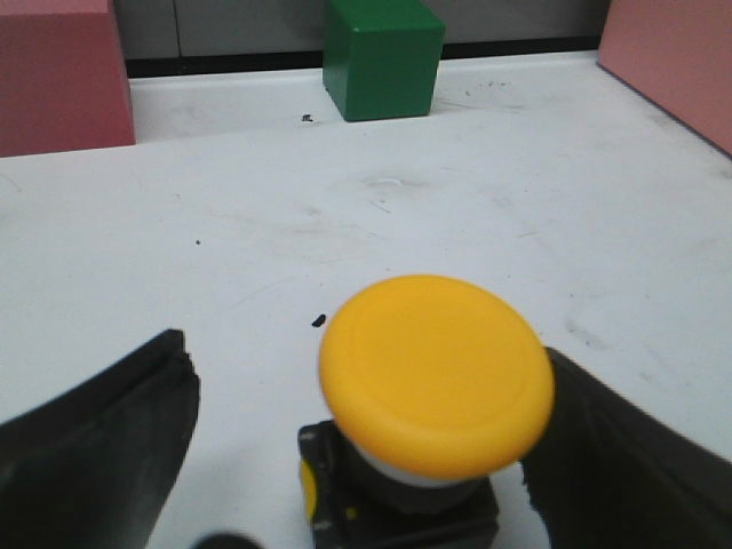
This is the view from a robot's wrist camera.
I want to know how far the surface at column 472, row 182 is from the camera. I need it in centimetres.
26.5
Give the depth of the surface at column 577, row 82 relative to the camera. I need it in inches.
14.2
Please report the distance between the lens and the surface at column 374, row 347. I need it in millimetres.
89
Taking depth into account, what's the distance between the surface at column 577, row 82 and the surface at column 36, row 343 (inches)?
13.0
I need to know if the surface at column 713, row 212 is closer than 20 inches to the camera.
yes
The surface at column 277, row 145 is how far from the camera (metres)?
0.271
